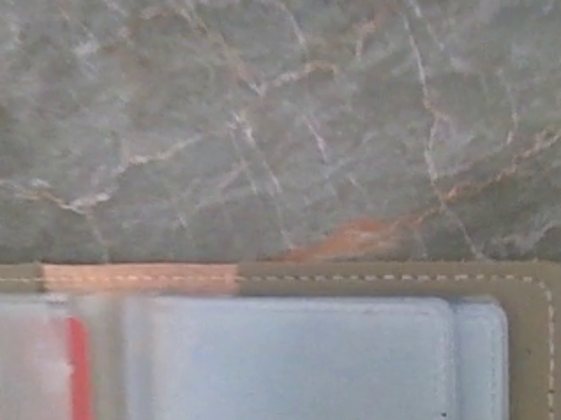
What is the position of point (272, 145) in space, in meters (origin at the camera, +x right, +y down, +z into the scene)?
(-0.002, -0.012, 0.132)

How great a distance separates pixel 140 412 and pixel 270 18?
0.081 metres

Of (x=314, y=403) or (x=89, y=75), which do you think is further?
(x=89, y=75)

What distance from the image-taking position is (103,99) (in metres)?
0.143

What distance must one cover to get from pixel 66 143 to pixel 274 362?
0.064 m

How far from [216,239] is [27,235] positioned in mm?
45

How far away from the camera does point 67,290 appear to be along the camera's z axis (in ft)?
0.475

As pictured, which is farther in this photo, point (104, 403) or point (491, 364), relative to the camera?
point (104, 403)

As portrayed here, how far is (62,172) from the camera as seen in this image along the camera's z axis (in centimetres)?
14.6

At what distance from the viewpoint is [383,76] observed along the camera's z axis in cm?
12.7

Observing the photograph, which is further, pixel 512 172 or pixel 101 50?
pixel 101 50

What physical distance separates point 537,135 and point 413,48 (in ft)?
0.085

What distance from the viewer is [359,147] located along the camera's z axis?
0.128 m

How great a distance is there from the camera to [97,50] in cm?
14.4

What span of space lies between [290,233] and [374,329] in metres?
0.024

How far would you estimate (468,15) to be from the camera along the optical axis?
0.123 meters

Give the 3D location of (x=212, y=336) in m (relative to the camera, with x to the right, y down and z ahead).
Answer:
(-0.013, 0.024, 0.129)

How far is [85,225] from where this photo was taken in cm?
14.4

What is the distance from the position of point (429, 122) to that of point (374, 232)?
0.070 feet

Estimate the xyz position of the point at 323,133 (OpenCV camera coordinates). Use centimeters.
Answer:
(0.8, -1.4, 13.0)

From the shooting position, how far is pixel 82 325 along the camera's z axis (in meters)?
0.141
